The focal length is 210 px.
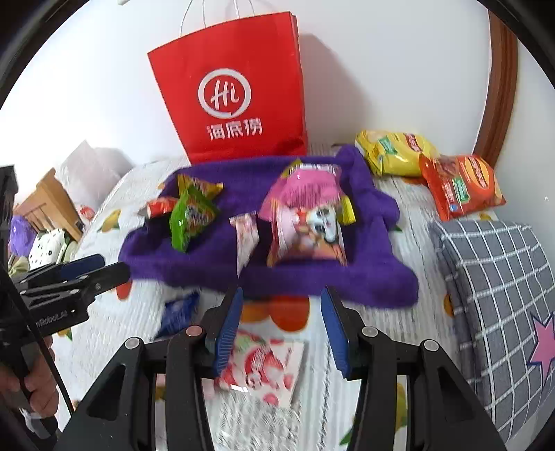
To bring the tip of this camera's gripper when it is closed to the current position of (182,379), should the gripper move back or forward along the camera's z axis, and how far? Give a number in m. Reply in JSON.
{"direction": "back", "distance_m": 0.080}

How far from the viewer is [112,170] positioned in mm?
469

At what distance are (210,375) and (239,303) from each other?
0.051m

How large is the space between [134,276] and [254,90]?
12.42 inches

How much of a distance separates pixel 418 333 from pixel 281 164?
0.303 meters

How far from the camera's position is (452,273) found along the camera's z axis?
18.7 centimetres

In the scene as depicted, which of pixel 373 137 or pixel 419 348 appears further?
pixel 373 137

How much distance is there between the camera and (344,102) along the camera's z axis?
35.7 centimetres

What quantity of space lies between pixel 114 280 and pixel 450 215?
40.3cm

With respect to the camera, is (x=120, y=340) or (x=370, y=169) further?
(x=370, y=169)

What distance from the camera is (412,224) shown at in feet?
0.861

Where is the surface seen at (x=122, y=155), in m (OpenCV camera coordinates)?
(-0.473, -0.238, 0.470)

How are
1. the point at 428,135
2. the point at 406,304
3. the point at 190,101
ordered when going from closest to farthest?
the point at 406,304 < the point at 190,101 < the point at 428,135

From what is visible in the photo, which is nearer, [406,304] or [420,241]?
[406,304]

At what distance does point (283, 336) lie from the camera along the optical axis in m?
0.194

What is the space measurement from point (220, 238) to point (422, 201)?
1.038ft

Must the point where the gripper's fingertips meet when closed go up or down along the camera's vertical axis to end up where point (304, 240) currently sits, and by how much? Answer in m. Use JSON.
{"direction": "up", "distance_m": 0.031}

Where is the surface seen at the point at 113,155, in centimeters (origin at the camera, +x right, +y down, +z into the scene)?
(-51.4, -24.6, 46.3)

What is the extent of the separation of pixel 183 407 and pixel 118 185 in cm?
60.6

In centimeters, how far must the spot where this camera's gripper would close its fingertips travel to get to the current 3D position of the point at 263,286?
8.6

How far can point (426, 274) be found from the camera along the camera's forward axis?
213 millimetres

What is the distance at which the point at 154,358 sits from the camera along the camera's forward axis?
0.062 metres

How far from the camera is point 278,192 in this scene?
0.903 ft

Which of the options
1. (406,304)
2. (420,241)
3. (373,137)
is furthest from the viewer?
(373,137)

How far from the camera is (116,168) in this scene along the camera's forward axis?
0.491m

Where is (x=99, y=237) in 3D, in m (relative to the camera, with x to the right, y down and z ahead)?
(-0.382, 0.002, 0.324)

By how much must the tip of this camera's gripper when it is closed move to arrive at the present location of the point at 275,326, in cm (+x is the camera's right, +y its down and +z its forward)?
(-0.7, 5.4, 7.1)
